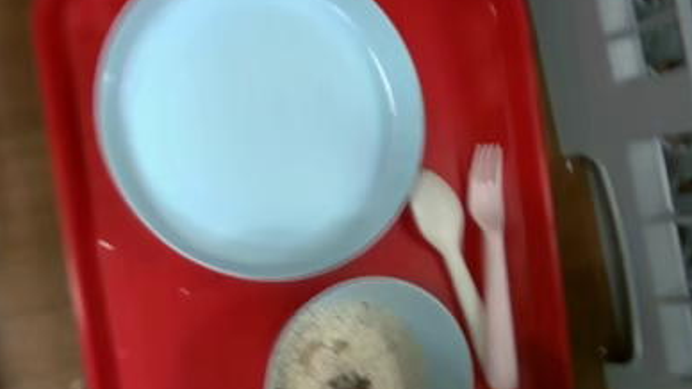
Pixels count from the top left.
The camera depth at the spot at <370, 138> is 36.2 centimetres.
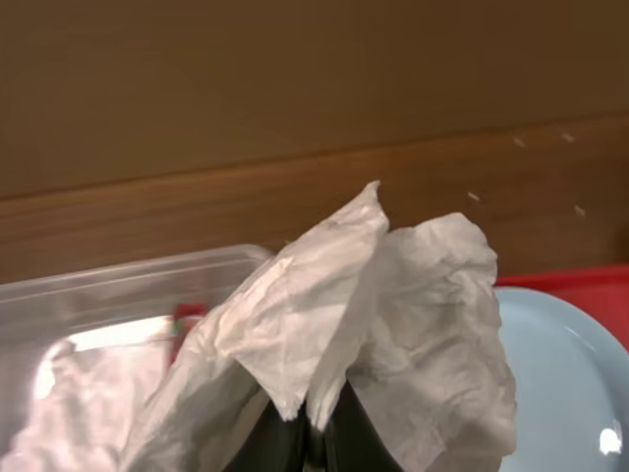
The camera depth at the spot at <507, 393> is 12.2 centimetres.
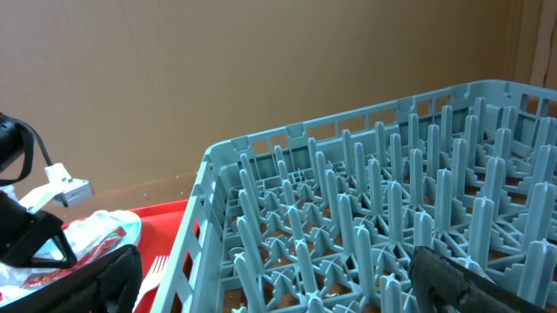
The camera depth at the spot at <267, 75> is 56.6 centimetres.
